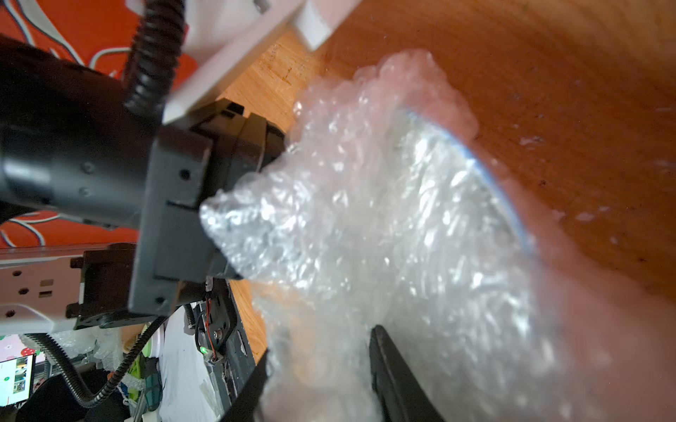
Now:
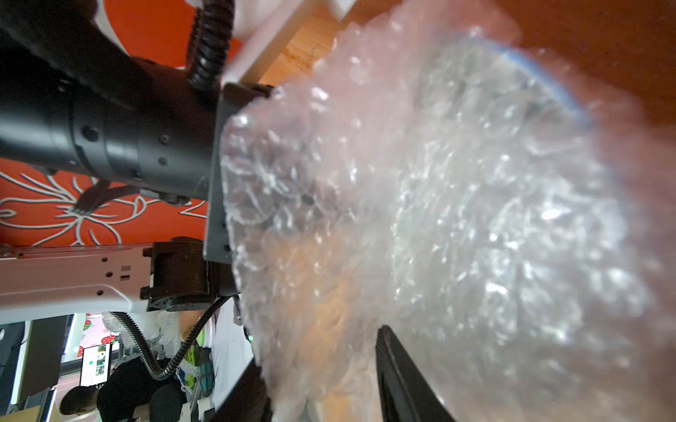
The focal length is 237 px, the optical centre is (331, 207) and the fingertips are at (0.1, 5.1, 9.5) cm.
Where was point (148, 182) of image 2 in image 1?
[65, 210]
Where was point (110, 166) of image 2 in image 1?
[10, 190]
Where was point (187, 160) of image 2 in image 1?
[118, 192]
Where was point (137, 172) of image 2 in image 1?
[48, 199]
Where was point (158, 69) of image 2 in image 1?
[86, 79]
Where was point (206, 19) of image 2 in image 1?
[148, 30]
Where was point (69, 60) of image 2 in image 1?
out of view
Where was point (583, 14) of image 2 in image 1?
[518, 66]
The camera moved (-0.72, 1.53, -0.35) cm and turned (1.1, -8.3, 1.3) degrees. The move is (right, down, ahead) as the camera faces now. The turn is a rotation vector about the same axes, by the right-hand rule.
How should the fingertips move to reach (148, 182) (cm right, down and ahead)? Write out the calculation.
In image 1: (65, 210)
Lens distortion: small
With the camera's turn undone = (65, 210) rotated by (-1.1, 8.3, -1.3) degrees = (132, 219)
Disparity in y = 219 - 182 = 37 px
Pixels from centre = 219 - 207 = 12 px
Depth = (focal length * move down - pixels from centre * move ahead) / disparity = (237 * 1.53 - 12 * (-0.35)) / 37 = (362.61 - (-4.2)) / 37 = 366.81 / 37 = 9.9 cm
Right of the camera = (x - centre x) * depth / focal length = (148 - 331) * 9.9 / 237 = -7.6 cm
Down from the camera = (y - centre y) * depth / focal length = (182 - 207) * 9.9 / 237 = -1.0 cm
From the fingertips = (right, down, depth) - fingertips = (-7.6, -1.0, 9.9) - (0.1, 5.1, 9.5) = (-7.7, -6.1, 0.4) cm
Between the fingers? no
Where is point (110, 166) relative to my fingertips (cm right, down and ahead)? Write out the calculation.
In image 1: (10, 190)
Lens distortion: small
With the camera's turn undone = (10, 190) rotated by (-1.1, 8.3, -1.3) degrees = (92, 203)
Disparity in y = 203 - 166 = 37 px
Pixels from centre = 203 - 207 = -4 px
Depth = (focal length * move down - pixels from centre * move ahead) / disparity = (237 * 1.53 - (-4) * (-0.35)) / 37 = (362.61 - 1.4) / 37 = 361.21 / 37 = 9.8 cm
Right of the camera = (x - centre x) * depth / focal length = (110 - 331) * 9.8 / 237 = -9.1 cm
Down from the camera = (y - centre y) * depth / focal length = (166 - 207) * 9.8 / 237 = -1.7 cm
From the fingertips = (right, down, depth) - fingertips = (-9.1, -1.7, 9.8) - (0.1, 5.1, 9.5) = (-9.2, -6.8, 0.3) cm
Between the fingers? no
